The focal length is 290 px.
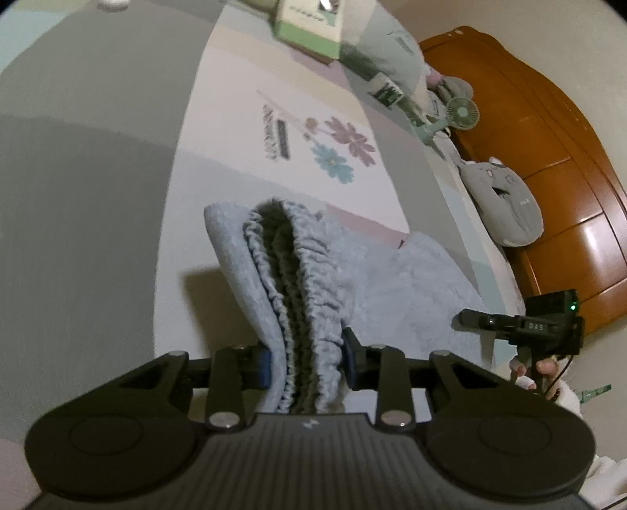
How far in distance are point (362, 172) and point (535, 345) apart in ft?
1.148

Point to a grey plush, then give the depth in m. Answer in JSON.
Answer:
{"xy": [506, 204], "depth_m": 0.823}

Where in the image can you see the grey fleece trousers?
[392, 275]

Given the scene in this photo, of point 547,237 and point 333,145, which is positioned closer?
point 333,145

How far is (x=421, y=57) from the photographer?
0.741m

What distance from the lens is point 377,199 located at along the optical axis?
416mm

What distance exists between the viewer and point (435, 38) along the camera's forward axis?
1292 millimetres

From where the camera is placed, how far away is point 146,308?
16.1 centimetres

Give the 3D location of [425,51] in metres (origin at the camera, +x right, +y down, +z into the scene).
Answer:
(0.703, -1.297, 1.320)

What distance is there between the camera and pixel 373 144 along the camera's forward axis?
505mm

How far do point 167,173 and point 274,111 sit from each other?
0.673 ft

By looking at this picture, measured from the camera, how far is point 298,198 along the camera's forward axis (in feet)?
0.989

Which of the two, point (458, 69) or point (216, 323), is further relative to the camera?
point (458, 69)

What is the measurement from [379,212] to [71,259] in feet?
1.215

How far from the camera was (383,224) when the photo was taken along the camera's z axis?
39.4 centimetres

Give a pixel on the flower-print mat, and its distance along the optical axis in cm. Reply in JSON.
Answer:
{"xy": [298, 130], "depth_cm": 36.6}

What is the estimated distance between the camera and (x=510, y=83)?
964 millimetres

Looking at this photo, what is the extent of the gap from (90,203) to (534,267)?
3.822 feet

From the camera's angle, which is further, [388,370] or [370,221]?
[370,221]

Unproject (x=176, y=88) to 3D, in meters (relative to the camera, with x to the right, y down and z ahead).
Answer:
(-0.146, -0.192, 0.251)
